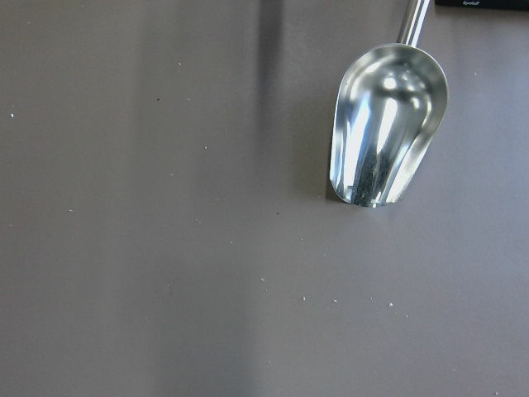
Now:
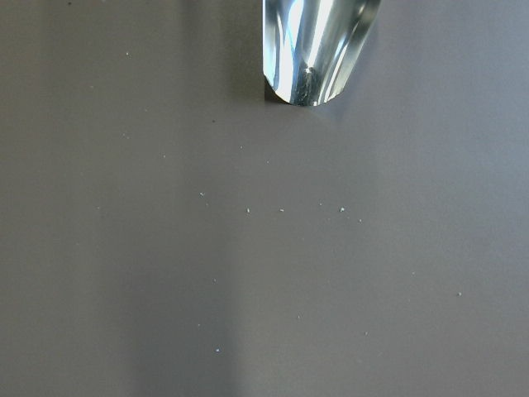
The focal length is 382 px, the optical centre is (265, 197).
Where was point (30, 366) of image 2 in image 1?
out of view
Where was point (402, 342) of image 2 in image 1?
out of view
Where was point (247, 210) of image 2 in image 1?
[303, 298]
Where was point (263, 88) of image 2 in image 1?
[325, 186]
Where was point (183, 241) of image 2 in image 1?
[242, 322]
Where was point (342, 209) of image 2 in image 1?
[391, 304]
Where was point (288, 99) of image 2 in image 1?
[348, 200]
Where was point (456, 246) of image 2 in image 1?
[495, 347]
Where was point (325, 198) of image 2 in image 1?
[376, 292]
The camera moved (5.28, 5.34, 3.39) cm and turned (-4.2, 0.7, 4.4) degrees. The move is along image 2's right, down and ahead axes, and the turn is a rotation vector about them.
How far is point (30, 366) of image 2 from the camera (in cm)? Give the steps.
Match in image 1: out of view, so can't triangulate
Depth ≈ 32.3 cm
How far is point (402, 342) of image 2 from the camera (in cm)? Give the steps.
Match in image 1: out of view, so can't triangulate
Depth ≈ 32.2 cm
